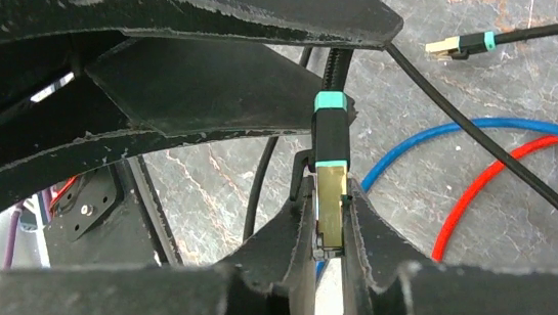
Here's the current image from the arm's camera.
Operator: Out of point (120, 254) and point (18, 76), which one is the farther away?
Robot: point (120, 254)
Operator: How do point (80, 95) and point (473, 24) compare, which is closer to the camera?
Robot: point (80, 95)
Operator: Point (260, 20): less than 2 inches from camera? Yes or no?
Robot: no
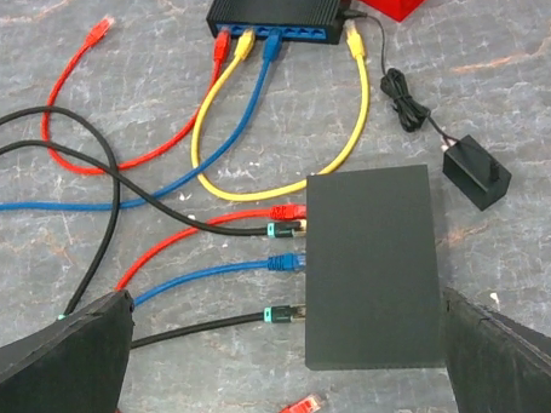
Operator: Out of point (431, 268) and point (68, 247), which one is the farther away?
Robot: point (68, 247)
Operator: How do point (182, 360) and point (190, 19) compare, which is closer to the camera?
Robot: point (182, 360)
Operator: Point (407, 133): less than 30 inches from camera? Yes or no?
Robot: yes
